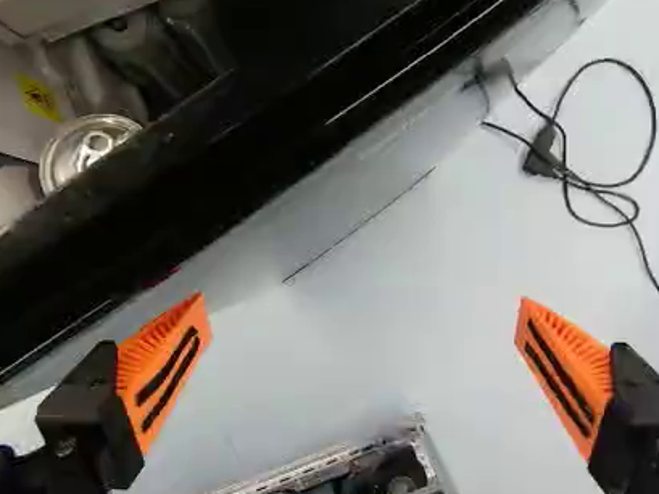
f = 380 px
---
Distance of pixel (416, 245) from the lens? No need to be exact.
That's 0.91 m.
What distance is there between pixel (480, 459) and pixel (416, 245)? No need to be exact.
They're about 0.52 m apart.
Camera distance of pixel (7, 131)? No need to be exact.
Estimated at 0.24 m.
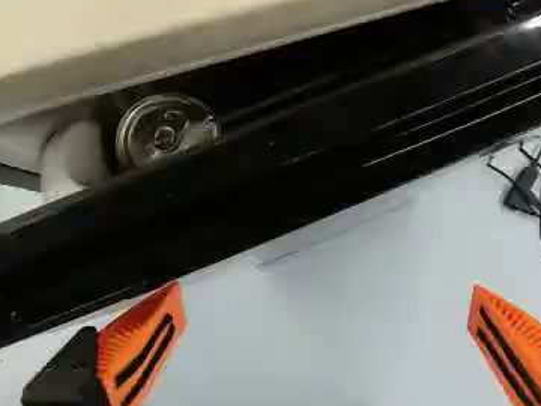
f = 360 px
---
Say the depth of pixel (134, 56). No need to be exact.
That's 0.13 m.
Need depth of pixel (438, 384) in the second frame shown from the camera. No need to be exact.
Around 0.83 m.
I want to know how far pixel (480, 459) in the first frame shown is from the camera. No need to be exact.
Its depth is about 0.90 m.
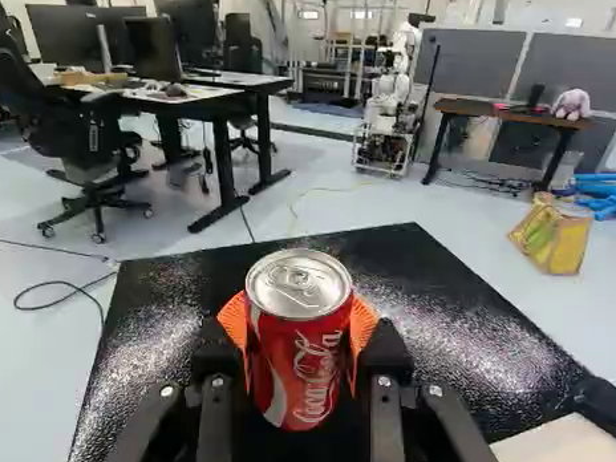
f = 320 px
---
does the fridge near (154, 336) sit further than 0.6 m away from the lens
no
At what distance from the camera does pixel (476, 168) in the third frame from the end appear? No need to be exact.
Roughly 0.92 m from the viewpoint.
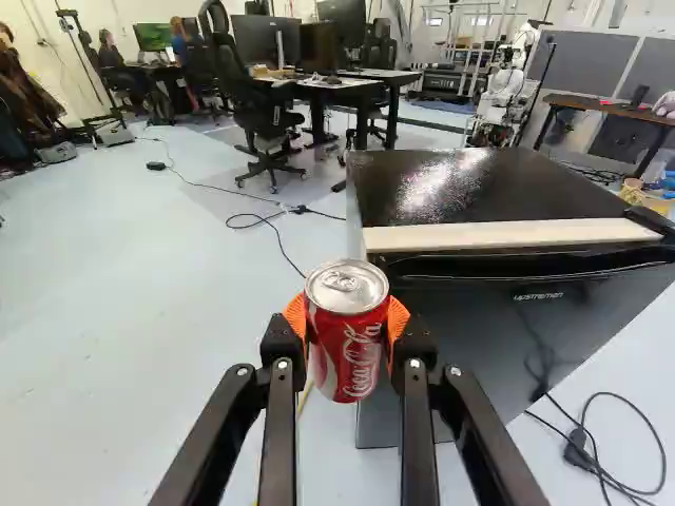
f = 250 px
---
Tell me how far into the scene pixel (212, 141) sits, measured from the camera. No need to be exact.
I'd estimate 3.34 m.
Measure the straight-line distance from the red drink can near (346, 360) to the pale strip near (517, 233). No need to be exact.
About 0.31 m, straight-line.
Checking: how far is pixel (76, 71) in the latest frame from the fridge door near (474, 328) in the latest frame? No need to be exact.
Roughly 6.56 m in a straight line.
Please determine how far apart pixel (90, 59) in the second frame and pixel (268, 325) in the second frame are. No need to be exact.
They're about 0.81 m apart.
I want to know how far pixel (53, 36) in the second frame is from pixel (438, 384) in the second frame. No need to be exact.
Straight line: 0.99 m.
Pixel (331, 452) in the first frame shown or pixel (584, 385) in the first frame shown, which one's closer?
Pixel (584, 385) in the first frame shown is nearer.
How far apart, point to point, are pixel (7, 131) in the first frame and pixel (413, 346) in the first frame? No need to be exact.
It comes to 0.83 m.
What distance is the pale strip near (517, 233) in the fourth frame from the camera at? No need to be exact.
Looks like 0.34 m.
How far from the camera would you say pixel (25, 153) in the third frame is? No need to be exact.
3.18 m or so.
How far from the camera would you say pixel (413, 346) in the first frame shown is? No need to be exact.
Close to 0.90 m.
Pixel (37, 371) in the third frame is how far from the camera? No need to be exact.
1.10 m.
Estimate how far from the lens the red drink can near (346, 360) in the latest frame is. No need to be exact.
0.17 m, roughly.
